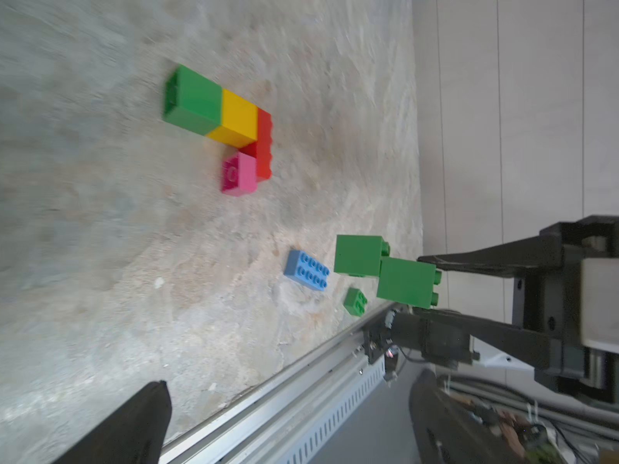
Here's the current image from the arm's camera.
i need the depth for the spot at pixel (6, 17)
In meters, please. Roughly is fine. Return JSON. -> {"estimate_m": 0.14}
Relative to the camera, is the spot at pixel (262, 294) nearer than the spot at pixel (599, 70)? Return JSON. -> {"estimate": true}
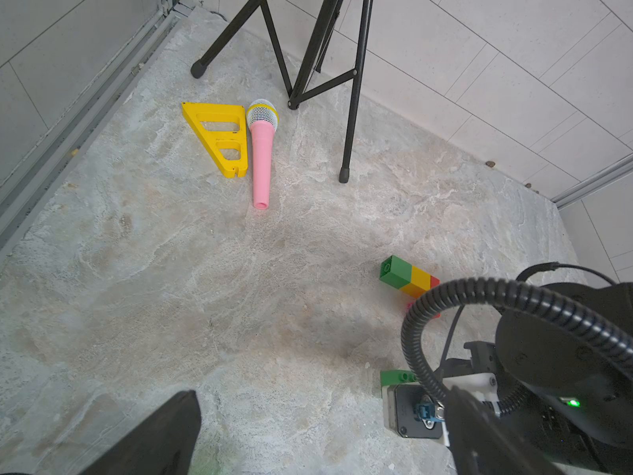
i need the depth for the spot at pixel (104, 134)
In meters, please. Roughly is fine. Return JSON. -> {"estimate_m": 0.35}
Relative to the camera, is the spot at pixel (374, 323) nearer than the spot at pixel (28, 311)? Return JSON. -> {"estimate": false}
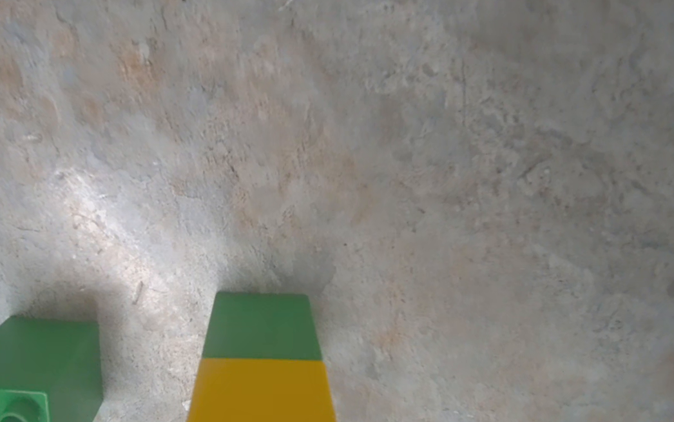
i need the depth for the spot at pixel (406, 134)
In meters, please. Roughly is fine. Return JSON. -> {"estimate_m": 0.14}
